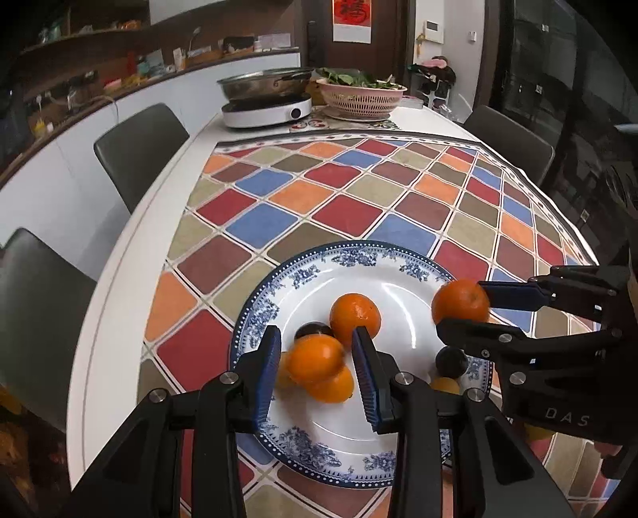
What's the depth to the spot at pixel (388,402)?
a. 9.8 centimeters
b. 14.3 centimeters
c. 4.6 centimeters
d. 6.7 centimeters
d. 6.7 centimeters
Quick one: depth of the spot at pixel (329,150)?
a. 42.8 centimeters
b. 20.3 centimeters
a. 42.8 centimeters
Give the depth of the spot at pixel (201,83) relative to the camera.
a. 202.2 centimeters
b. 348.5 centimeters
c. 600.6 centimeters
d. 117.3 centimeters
d. 117.3 centimeters
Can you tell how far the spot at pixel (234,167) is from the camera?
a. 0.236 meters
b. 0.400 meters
b. 0.400 meters
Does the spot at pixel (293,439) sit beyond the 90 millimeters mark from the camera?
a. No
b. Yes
b. Yes
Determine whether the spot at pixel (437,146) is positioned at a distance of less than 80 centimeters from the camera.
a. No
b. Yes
b. Yes
